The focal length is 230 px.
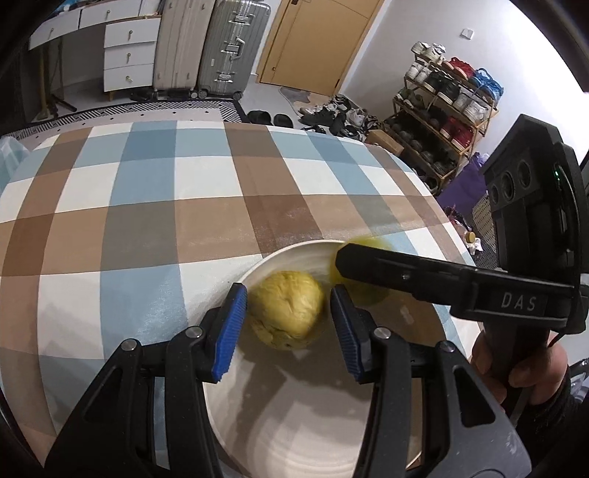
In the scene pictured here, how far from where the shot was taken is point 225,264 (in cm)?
21.8

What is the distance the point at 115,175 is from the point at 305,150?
317 millimetres

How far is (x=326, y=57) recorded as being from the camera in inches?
84.97

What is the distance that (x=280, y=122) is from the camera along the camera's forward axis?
1.570 meters

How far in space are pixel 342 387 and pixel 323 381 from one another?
0.074 feet

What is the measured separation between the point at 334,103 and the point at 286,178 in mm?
2550

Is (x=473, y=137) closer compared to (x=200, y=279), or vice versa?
(x=200, y=279)

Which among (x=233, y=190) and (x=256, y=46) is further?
(x=256, y=46)

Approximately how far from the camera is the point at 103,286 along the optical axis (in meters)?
0.153

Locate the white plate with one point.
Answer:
(332, 434)

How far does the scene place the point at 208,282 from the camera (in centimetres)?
20.0

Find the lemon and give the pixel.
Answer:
[359,291]

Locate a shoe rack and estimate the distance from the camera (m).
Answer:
(441,110), 1.454 m

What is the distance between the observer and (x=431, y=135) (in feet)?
5.550

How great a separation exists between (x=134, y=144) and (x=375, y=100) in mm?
2798

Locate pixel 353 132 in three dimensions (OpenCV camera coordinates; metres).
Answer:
(0.566, -0.868, 1.811)

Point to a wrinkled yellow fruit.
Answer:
(287, 309)

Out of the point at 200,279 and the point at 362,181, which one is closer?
the point at 200,279

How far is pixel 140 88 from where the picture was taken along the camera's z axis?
1344mm

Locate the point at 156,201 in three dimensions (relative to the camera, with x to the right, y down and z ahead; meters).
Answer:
(-0.153, -0.034, 0.229)

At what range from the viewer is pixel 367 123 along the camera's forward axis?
2.116m
